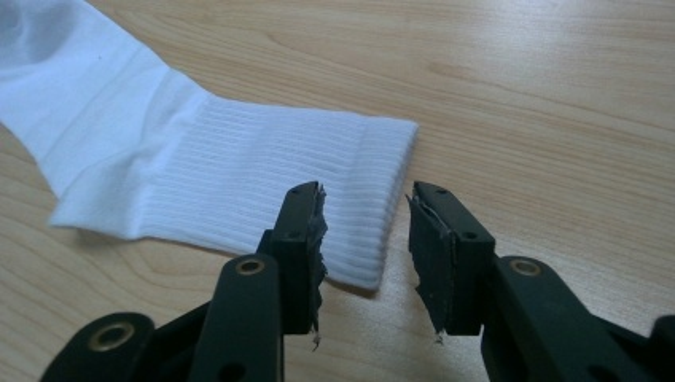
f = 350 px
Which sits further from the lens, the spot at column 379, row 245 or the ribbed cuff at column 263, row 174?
The ribbed cuff at column 263, row 174.
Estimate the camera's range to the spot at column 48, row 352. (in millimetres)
Approx. 128 mm.
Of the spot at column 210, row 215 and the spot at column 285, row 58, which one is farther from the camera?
The spot at column 285, row 58.
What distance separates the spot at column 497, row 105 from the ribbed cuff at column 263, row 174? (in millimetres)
Approx. 107 mm.
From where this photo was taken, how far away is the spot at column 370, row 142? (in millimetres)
Approx. 150 mm.
